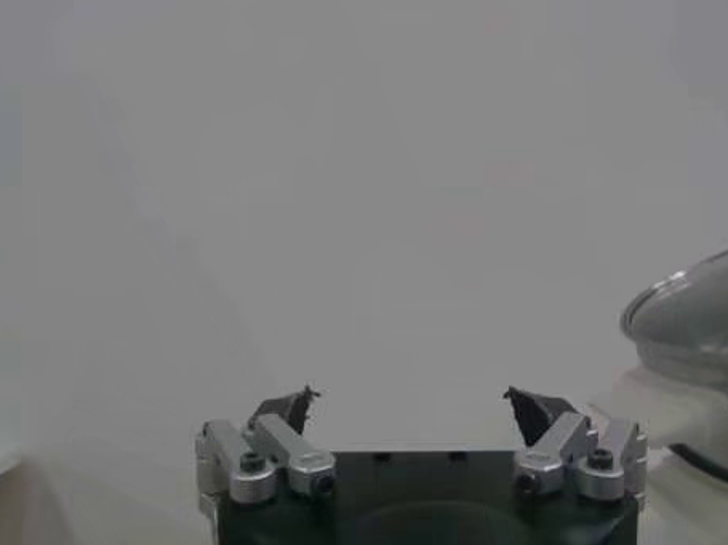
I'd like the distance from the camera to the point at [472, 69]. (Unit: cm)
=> Somewhere near 58.6cm.
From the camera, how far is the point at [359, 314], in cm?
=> Maybe 60.6cm.
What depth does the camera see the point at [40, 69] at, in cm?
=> The camera is 59.3cm from the point at [40, 69].
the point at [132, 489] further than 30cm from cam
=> yes
